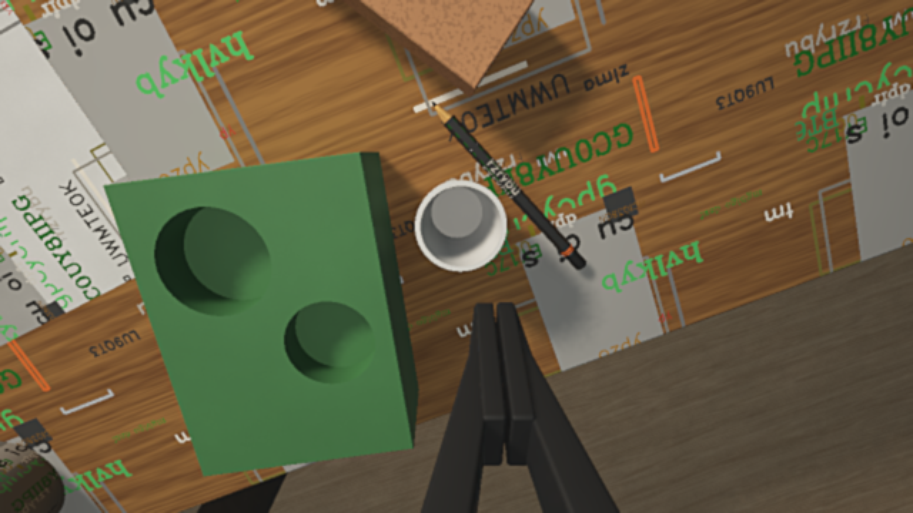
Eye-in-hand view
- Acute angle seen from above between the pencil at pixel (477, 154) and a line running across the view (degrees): 46
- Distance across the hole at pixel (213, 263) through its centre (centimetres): 5.5
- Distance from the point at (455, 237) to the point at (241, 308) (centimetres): 12.5
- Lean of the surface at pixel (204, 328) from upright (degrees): 90
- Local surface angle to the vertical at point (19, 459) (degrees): 5
